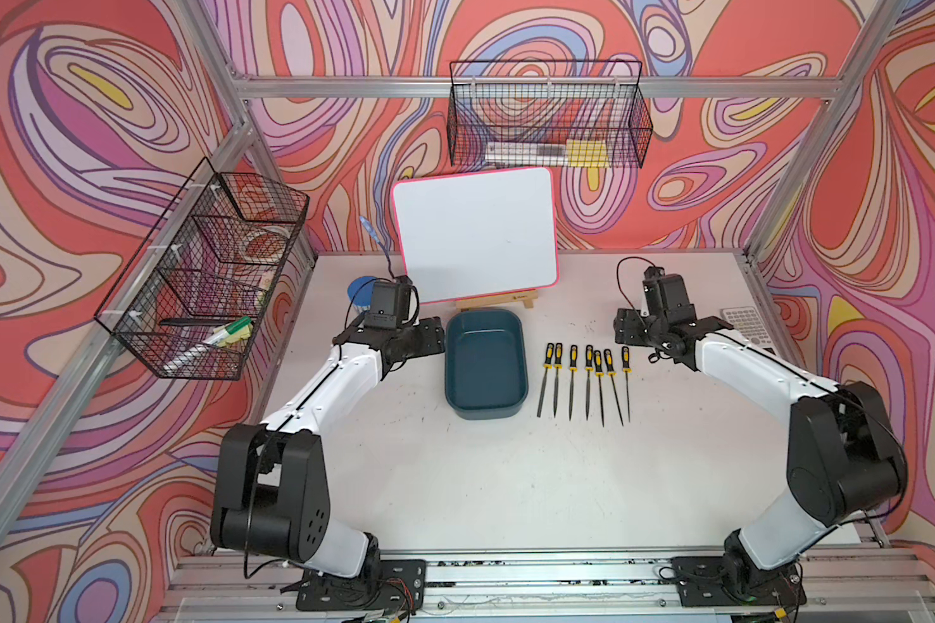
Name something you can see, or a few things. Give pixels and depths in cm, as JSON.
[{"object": "wooden board stand", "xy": [528, 298], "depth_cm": 108.5}, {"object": "yellow item in basket", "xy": [576, 149], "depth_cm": 92.3}]
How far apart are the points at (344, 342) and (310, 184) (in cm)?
62.6
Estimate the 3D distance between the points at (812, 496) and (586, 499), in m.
0.43
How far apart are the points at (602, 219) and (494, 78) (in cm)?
44.9
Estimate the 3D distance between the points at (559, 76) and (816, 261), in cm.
67.8
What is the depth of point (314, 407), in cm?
50.0
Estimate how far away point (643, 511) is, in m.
0.83
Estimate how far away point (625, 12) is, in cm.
83.7
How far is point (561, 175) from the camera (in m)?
1.09
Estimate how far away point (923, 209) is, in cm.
74.4
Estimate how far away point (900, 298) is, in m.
0.79
